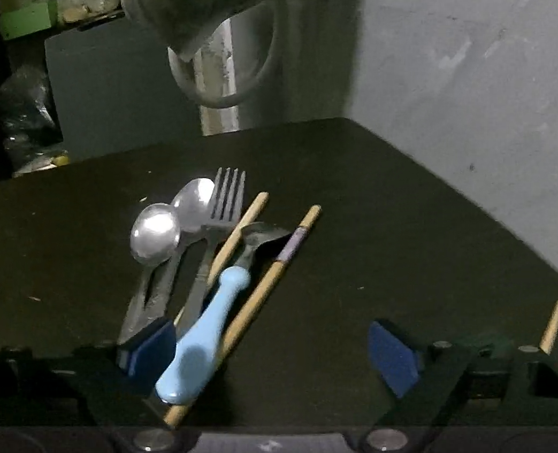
A string stretched from point [31, 255] to point [409, 248] would measure 27 centimetres.
The segment joining point [438, 204] and point [269, 90] has a length of 41 centimetres.
Out of point [74, 122] and point [269, 90], the one further from the camera is point [74, 122].
In this image, the depth of point [31, 255] is roughly 26 centimetres.
The picture puts point [80, 73] at a depth of 87 centimetres.
From the viewpoint of this photo, point [438, 204] is 30 centimetres away.
distance from point [547, 194] to point [80, 73] is roughly 101 centimetres
